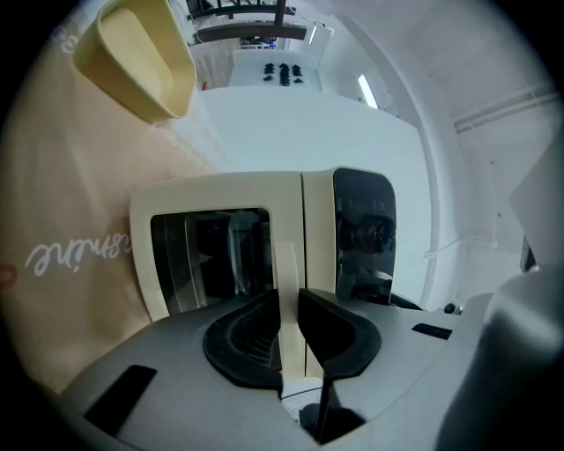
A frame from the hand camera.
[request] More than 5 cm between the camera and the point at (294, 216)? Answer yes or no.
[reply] Yes.
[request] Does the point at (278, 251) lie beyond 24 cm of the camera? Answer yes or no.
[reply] No.
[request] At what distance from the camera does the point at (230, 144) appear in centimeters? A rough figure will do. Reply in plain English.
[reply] I'd say 51 cm.
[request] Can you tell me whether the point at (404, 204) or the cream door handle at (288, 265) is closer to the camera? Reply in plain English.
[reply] The closer one is the cream door handle at (288, 265).
